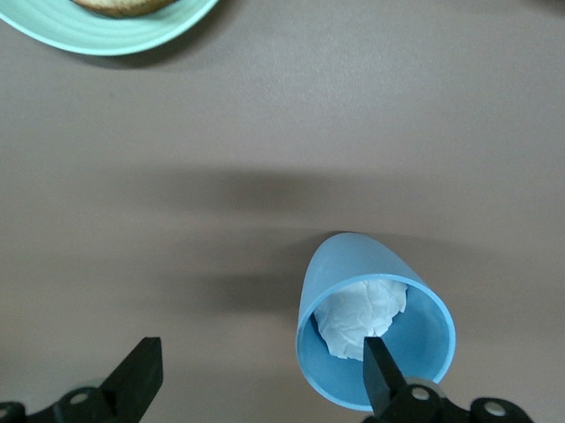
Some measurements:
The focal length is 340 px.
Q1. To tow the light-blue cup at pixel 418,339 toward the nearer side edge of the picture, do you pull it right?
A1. yes

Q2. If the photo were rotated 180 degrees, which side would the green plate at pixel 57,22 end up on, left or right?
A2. right

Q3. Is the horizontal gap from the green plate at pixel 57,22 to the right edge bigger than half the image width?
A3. yes

